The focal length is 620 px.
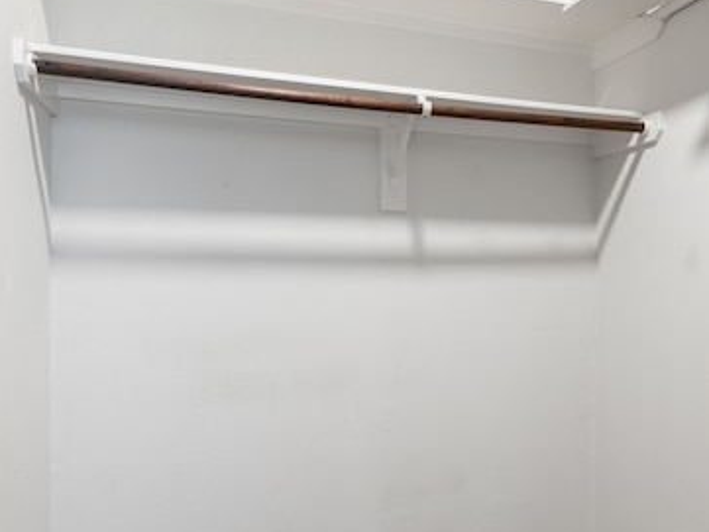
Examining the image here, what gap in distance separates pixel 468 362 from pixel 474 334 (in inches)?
3.9

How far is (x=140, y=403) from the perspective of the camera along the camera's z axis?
1.91m

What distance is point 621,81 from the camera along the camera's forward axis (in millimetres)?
2079

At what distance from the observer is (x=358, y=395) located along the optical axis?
2.05m

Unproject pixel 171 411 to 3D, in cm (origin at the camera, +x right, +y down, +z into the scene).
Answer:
(-52, 43, 193)

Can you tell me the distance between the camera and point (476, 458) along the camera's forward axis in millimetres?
2131

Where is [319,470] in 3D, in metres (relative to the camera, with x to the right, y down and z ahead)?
(-0.10, 0.65, 2.02)

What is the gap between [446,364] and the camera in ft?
6.95

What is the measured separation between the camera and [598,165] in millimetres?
2208

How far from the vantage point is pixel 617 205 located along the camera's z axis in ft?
6.86

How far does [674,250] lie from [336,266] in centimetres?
107

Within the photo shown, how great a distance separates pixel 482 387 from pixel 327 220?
79 centimetres

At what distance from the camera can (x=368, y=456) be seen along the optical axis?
2054 mm

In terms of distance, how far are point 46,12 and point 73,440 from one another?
1.16 meters

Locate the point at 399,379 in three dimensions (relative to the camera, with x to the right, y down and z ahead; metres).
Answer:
(0.16, 0.38, 2.08)

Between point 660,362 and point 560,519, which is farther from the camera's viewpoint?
point 560,519

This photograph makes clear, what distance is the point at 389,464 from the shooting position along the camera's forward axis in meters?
2.07

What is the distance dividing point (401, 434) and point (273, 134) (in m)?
1.06

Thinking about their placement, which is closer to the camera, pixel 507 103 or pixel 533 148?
pixel 507 103

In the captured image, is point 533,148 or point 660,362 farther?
point 533,148

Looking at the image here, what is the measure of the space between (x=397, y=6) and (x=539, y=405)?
1.46m
